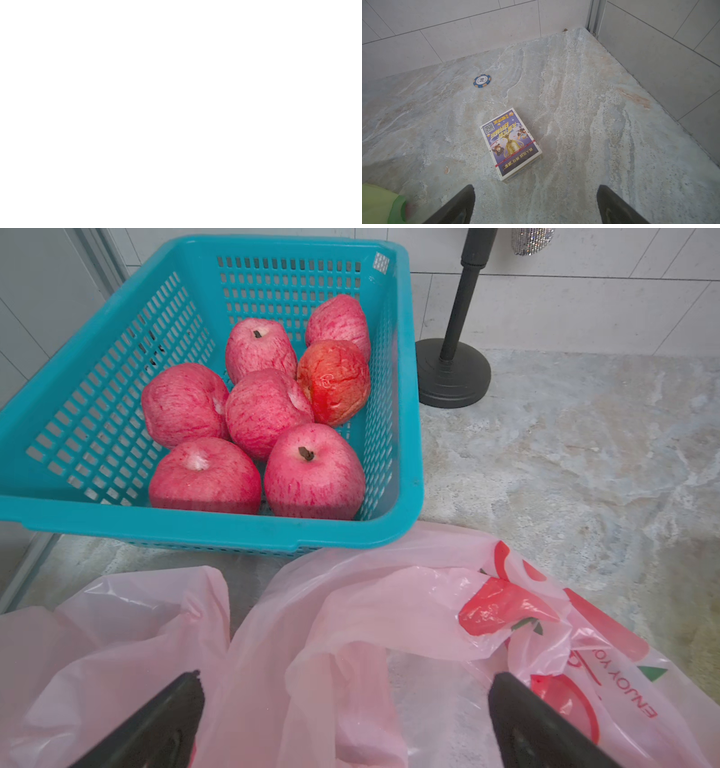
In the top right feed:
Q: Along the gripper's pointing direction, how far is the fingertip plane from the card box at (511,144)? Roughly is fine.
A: About 8 centimeters
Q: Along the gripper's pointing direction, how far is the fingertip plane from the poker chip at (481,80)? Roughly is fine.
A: About 23 centimeters
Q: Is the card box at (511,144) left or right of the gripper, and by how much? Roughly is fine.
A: Left: 3 centimeters
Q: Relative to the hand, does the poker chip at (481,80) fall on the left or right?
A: Left
